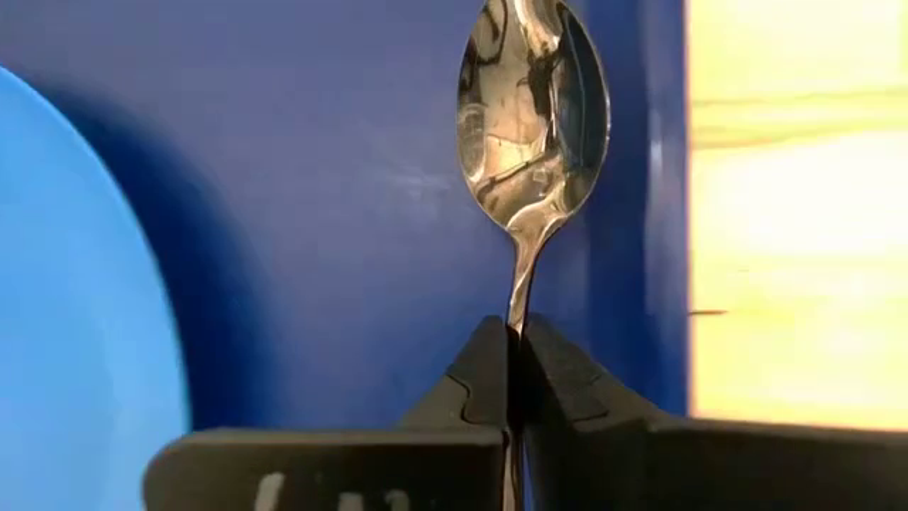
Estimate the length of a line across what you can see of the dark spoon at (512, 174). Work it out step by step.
Real size ≈ 2.9 cm
Edges: (463, 174), (598, 174)
Apparent size = 598 - 463 = 135 px
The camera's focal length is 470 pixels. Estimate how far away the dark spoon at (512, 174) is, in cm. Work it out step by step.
Depth = focal length × real size / apparent size = 470 × 2.9 / 135 = 10.1 cm
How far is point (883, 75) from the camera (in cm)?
11.8
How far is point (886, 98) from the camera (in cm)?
11.8
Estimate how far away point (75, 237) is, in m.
0.146
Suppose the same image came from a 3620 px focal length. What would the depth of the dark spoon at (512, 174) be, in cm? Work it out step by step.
Depth = focal length × real size / apparent size = 3620 × 2.9 / 135 = 77.8 cm
